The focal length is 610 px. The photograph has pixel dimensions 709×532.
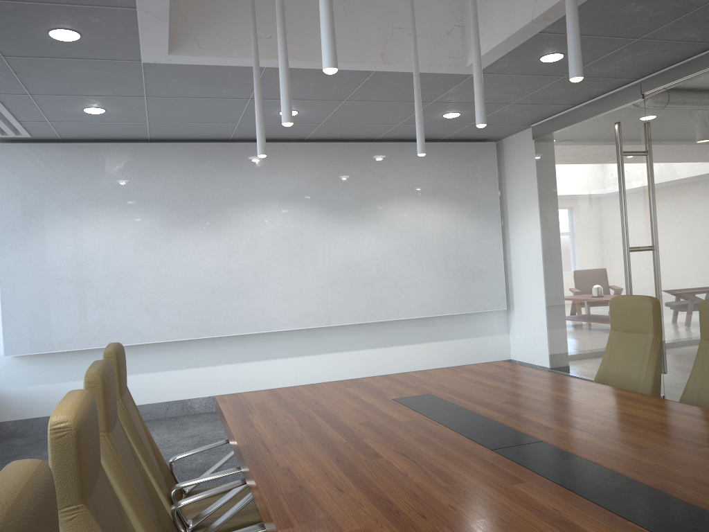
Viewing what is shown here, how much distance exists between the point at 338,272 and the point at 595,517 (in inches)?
255

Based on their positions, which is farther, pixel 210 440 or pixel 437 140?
pixel 437 140

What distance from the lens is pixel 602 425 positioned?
9.67ft

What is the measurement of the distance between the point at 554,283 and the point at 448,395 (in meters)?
4.77

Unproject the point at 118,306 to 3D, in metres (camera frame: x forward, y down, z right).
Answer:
(7.45, 0.49, -2.87)

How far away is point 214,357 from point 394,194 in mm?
3274

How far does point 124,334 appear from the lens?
7465mm

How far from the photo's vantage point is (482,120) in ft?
13.5

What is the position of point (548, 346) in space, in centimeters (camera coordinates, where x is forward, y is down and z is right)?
(838, 110, 264)

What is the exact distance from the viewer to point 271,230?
8.03 metres

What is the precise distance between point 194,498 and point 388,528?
133 cm

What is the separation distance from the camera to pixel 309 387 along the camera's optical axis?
14.5 feet

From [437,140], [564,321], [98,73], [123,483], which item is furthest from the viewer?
[437,140]

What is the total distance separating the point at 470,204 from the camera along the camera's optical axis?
29.2 feet

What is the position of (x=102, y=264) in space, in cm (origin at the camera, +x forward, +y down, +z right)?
(741, -1, -304)

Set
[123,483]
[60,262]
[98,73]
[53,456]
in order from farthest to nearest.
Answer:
1. [60,262]
2. [98,73]
3. [123,483]
4. [53,456]

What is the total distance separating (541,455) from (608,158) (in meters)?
5.30

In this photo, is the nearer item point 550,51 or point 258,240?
point 550,51

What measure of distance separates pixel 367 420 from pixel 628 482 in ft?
4.79

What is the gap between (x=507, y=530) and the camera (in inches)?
74.0

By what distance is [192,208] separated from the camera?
7741mm

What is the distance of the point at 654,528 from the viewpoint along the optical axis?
183 cm

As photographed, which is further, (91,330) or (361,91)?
(91,330)
